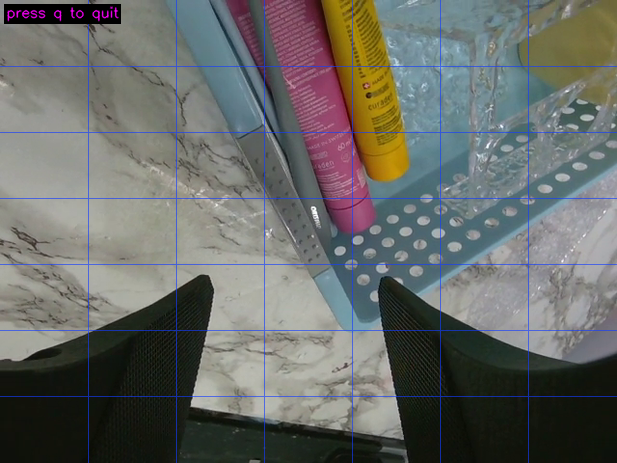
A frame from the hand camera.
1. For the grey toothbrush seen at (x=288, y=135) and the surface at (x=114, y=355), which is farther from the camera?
the grey toothbrush seen at (x=288, y=135)
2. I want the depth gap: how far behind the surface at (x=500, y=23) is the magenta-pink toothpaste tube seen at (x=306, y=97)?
4.8 cm
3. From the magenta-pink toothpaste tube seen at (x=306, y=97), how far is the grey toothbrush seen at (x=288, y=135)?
2.2 cm
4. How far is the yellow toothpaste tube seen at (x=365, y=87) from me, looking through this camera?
19.5 cm
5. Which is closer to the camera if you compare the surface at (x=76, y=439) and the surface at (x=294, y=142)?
the surface at (x=76, y=439)
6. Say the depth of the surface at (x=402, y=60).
23.0 cm
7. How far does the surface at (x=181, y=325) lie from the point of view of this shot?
11.3 cm
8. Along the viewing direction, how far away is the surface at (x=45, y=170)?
18.4 cm
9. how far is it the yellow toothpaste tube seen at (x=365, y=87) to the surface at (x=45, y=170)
16.6 cm
